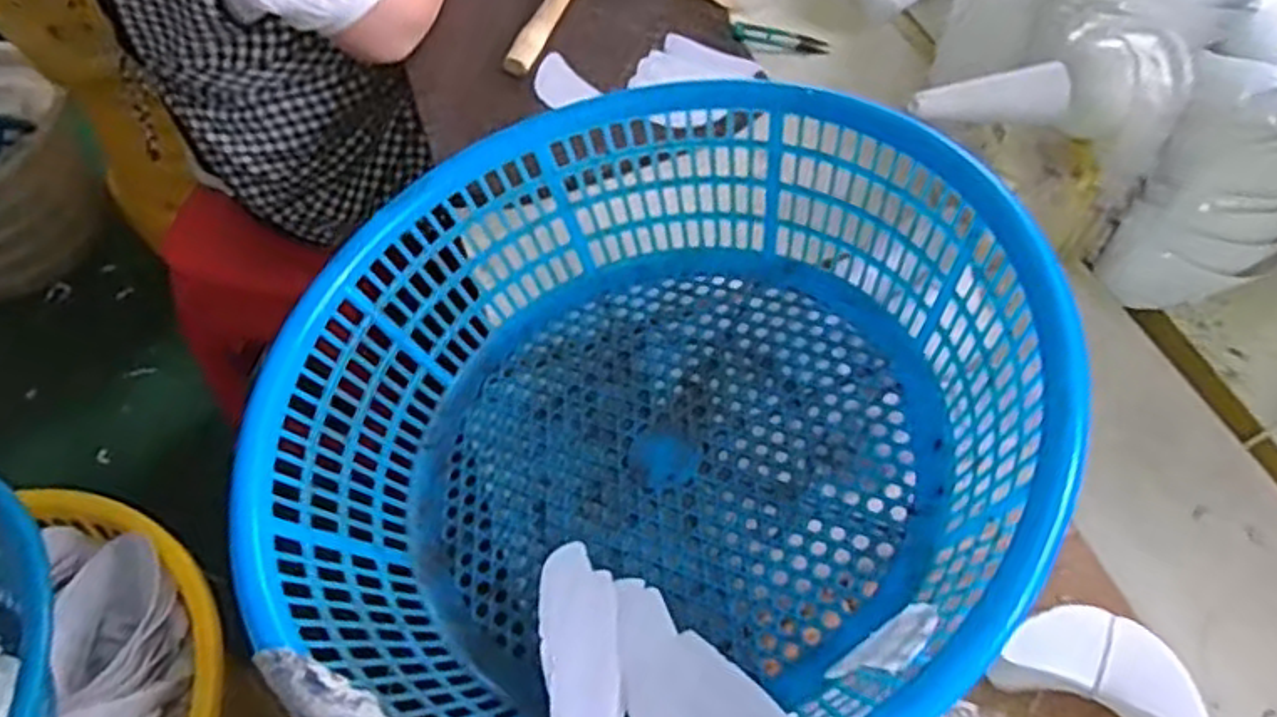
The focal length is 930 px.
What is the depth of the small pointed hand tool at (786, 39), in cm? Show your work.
Edge pixels: (732, 32), (829, 50)
Physical size parallel to the image plane ≈ 10.5 cm
Size in the image = √((829 − 732)² + (50 − 32)²) = 99 px
Depth = focal length × physical size ÷ size in the image = 930 × 10.5 ÷ 99 = 98.6 cm
